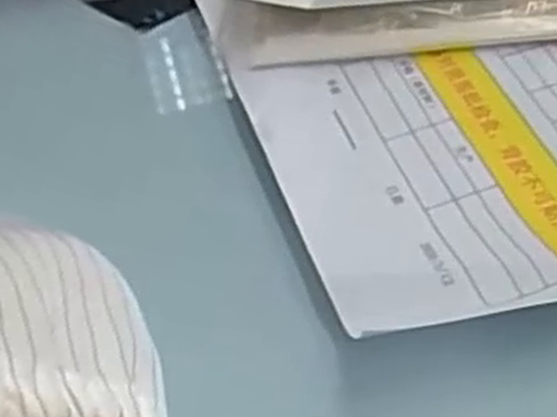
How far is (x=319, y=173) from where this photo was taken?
0.988 ft

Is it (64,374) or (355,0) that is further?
(355,0)

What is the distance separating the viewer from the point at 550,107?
0.308 meters

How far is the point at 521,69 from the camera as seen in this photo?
12.68 inches

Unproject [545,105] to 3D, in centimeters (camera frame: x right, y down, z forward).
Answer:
(8.5, -3.3, 30.8)

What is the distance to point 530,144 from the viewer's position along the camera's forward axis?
0.979 feet

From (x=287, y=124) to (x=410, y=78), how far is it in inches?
1.76

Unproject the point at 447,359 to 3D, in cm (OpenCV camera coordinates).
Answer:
(4.4, 3.9, 24.9)

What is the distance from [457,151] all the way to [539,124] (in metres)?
0.028

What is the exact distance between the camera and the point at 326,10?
338mm

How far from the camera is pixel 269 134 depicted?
12.38 inches

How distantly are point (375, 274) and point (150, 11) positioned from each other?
0.527ft

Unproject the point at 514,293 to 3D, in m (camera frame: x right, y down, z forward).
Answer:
(0.063, 0.023, 0.256)

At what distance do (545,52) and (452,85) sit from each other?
35 millimetres

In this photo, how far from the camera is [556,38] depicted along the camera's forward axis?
32.8cm

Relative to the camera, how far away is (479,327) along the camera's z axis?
0.243 m

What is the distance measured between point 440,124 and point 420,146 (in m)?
0.011

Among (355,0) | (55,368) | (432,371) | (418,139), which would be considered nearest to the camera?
(55,368)

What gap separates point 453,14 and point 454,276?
112 mm

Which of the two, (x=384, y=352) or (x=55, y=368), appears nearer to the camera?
(x=55, y=368)

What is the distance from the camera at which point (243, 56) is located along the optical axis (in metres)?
0.342

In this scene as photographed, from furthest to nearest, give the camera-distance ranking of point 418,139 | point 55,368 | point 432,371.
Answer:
point 418,139, point 432,371, point 55,368

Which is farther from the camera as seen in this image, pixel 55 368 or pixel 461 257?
pixel 461 257
